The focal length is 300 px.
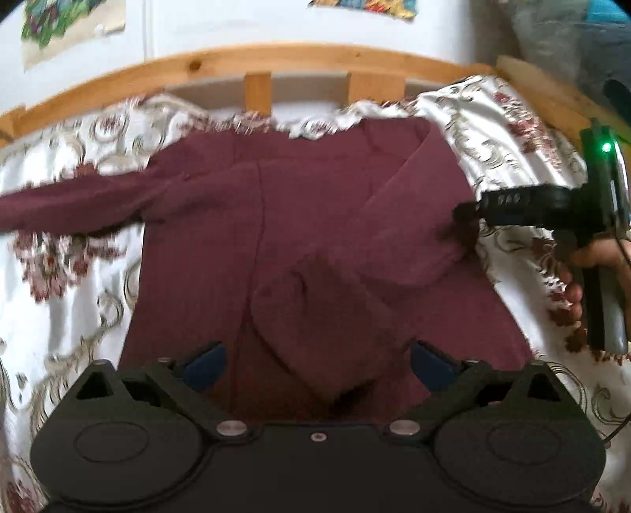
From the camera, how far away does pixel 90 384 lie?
0.069 m

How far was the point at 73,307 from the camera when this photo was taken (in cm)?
20.6

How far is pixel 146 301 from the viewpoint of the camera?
0.224m

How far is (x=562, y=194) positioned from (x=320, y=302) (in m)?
0.220

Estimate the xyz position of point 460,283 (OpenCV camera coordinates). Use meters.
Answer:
(0.137, 0.011, 0.263)

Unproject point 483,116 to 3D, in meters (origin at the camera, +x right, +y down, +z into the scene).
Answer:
(0.267, -0.254, 0.375)

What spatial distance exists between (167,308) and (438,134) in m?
0.410

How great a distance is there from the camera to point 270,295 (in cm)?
24.1

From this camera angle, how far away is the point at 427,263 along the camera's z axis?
274 mm

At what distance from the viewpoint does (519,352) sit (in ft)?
0.676

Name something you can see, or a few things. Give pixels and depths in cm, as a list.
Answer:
- wooden rail [276,59]: 40.0 cm

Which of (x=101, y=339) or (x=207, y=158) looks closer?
(x=101, y=339)

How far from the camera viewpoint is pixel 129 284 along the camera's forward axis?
246 mm

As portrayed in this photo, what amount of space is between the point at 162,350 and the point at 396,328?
180 mm

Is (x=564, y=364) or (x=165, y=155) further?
(x=165, y=155)

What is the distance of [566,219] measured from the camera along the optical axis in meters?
0.168

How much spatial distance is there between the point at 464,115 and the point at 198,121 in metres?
0.436

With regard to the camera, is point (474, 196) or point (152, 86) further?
point (152, 86)
